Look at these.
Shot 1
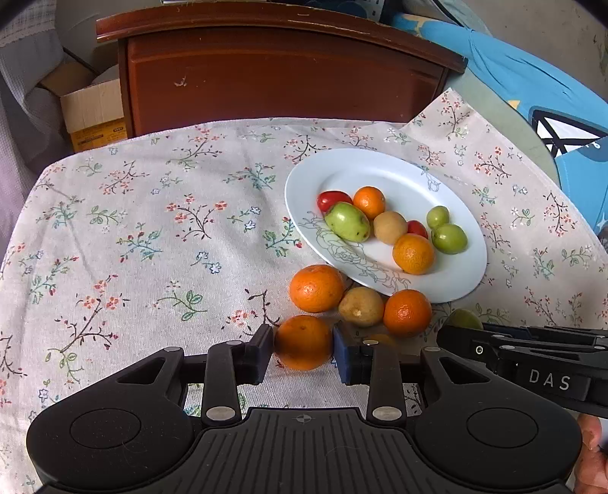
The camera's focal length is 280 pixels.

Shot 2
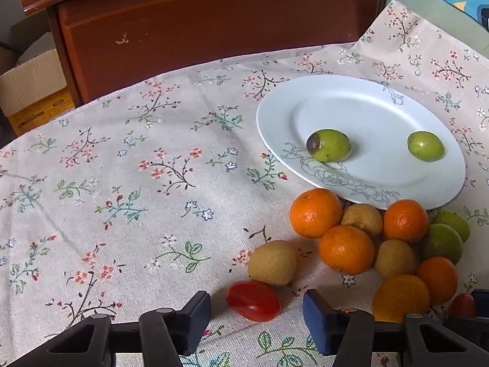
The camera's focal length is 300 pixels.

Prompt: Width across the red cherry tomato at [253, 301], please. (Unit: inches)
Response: 1.2 inches

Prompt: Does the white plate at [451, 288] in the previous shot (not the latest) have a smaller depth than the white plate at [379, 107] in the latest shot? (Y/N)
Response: Y

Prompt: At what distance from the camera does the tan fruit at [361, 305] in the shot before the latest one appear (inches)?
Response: 6.7 inches

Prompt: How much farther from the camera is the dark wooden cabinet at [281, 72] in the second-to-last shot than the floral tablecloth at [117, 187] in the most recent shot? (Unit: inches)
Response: 2.4 inches

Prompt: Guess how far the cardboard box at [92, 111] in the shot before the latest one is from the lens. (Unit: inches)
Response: 12.1 inches

